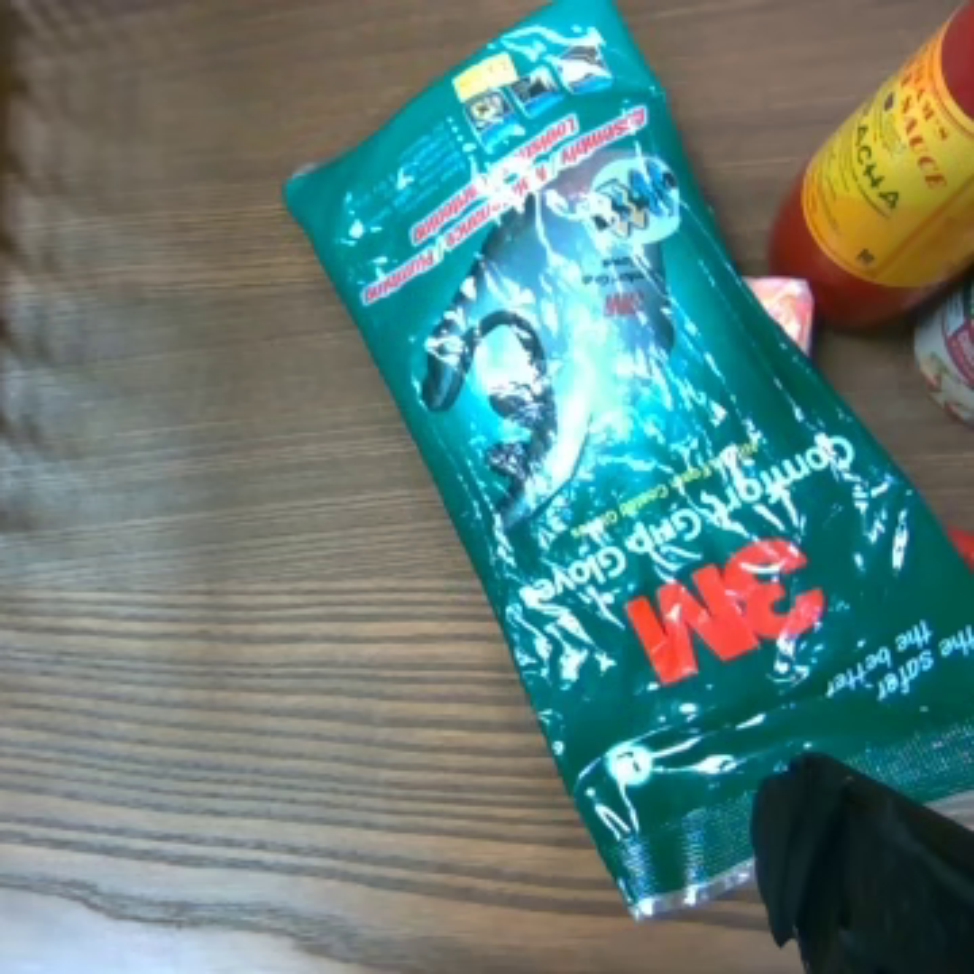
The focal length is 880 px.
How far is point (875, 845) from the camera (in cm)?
7.9
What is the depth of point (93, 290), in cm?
36.7
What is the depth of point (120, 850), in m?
0.33
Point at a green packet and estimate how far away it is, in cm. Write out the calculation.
Position in the image: (745, 612)
Opposite edges: (487, 597), (820, 380)
Size in the image = sqrt((820 - 487)^2 + (597 - 380)^2) = 397 px
Real size: about 12.7 cm
Distance from the camera = focal length * real size / size in the image = 880 * 12.7 / 397 = 28.2 cm
